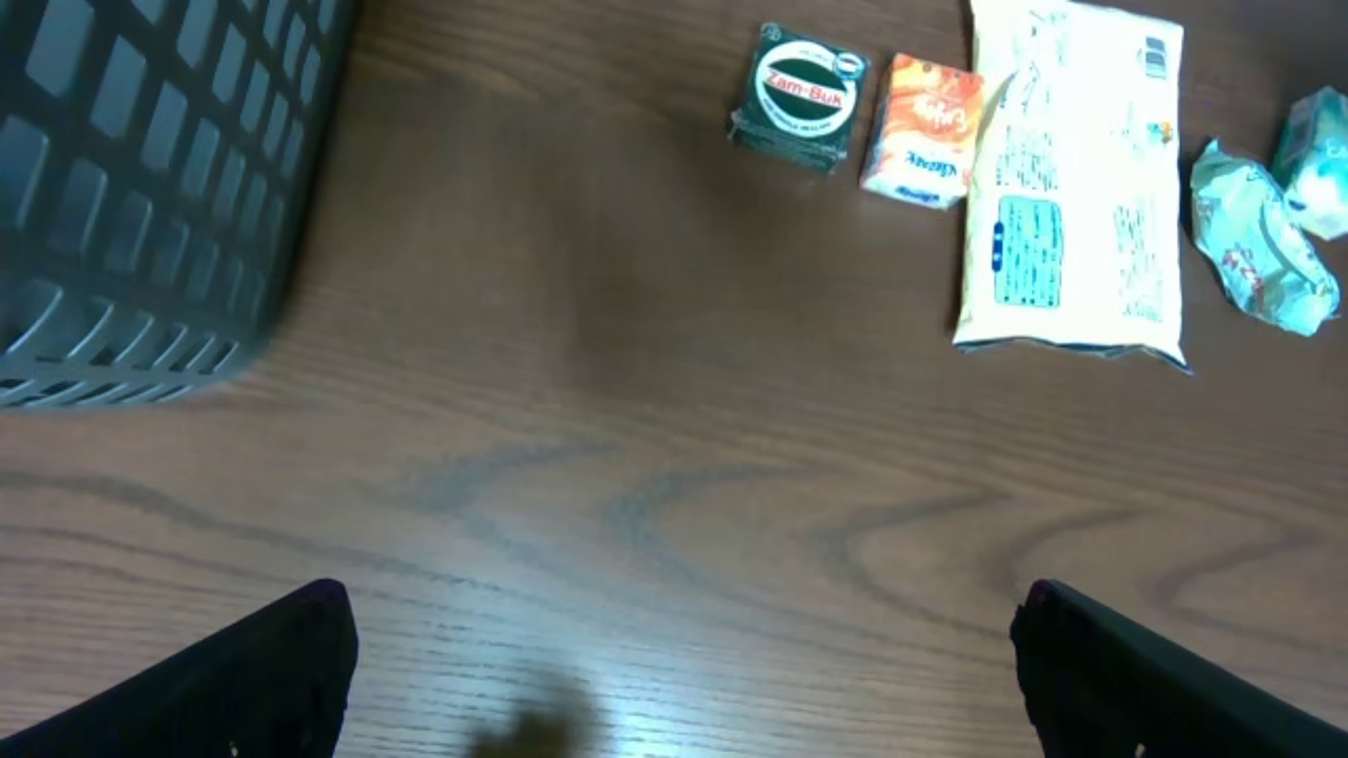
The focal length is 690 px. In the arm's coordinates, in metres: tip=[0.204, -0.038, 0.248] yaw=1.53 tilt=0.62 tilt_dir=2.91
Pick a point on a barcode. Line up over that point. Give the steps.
Barcode: pixel (1153, 55)
Spot straight below the gripper: (608, 523)
Error right in the picture ≈ 0.294 m
Error up in the picture ≈ 0.258 m
Picture right, in the arm's axes = (cos(yaw), sin(yaw)) = (cos(1.53), sin(1.53)) = (0.041, 0.999)
Picture up, in the arm's axes = (-sin(yaw), cos(yaw)) = (-0.999, 0.041)
Move = error right * picture right + error up * picture up = 0.294 * (0.041, 0.999) + 0.258 * (-0.999, 0.041) = (-0.246, 0.304) m
New position = tip + move = (0.204, -0.038) + (-0.246, 0.304) = (-0.042, 0.266) m
Length of the move = sqrt((-0.246)^2 + 0.304^2) = 0.391 m
Lined up before moving (within 0.02 m)? 0.391 >= 0.02, so no
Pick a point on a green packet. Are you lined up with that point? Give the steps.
Green packet: pixel (793, 118)
Spot straight below the gripper: (608, 523)
Error right in the picture ≈ 0.090 m
Error up in the picture ≈ 0.211 m
Picture right, in the arm's axes = (cos(yaw), sin(yaw)) = (cos(1.53), sin(1.53)) = (0.041, 0.999)
Picture up, in the arm's axes = (-sin(yaw), cos(yaw)) = (-0.999, 0.041)
Move = error right * picture right + error up * picture up = 0.090 * (0.041, 0.999) + 0.211 * (-0.999, 0.041) = (-0.207, 0.099) m
New position = tip + move = (0.204, -0.038) + (-0.207, 0.099) = (-0.003, 0.061) m
Length of the move = sqrt((-0.207)^2 + 0.099^2) = 0.229 m
Lined up (within 0.02 m)? 0.229 >= 0.02, so no
